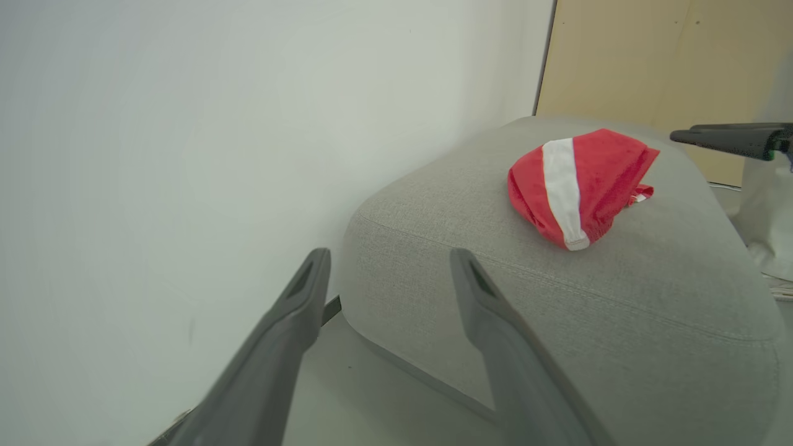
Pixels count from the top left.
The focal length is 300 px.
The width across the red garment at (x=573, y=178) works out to 13 cm.
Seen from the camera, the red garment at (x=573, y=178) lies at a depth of 31 cm.
